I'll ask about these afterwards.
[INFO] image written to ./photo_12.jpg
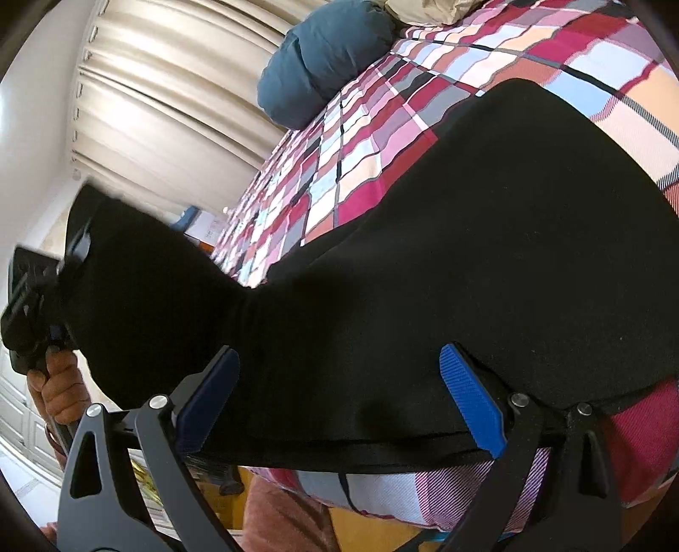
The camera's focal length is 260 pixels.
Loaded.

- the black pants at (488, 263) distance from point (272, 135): 1666 millimeters
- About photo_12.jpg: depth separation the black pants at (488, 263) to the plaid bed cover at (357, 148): 217 millimeters
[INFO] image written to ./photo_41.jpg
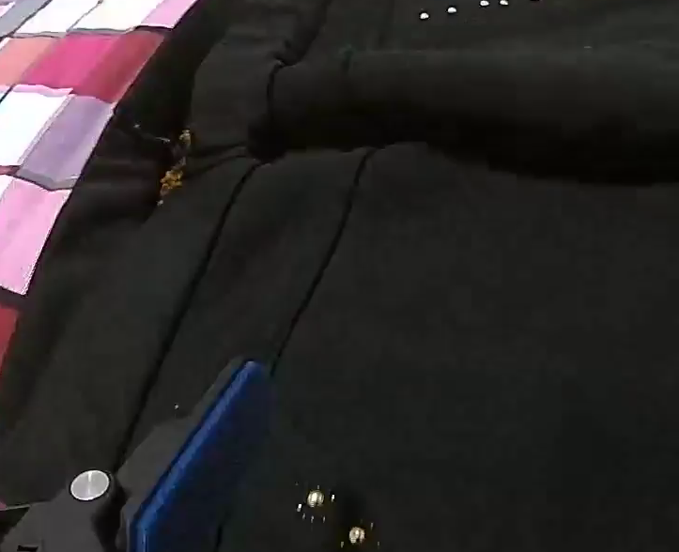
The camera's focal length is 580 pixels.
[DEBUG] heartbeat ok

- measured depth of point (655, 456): 131 millimeters
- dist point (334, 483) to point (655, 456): 85 millimeters
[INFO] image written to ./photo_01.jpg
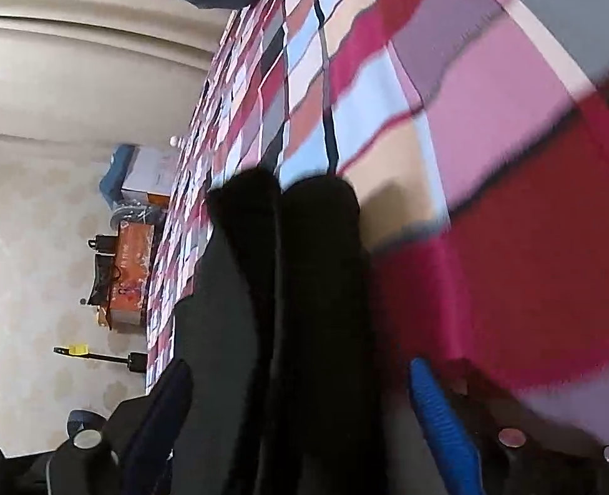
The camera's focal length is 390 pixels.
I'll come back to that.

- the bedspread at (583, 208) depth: 75 millimeters
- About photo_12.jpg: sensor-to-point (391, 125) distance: 276 millimeters
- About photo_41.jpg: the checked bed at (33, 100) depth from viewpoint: 290 millimeters
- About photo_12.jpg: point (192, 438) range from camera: 63 millimeters
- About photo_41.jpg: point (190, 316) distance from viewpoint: 184 millimeters
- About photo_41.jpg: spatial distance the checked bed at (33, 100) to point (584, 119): 292 millimeters
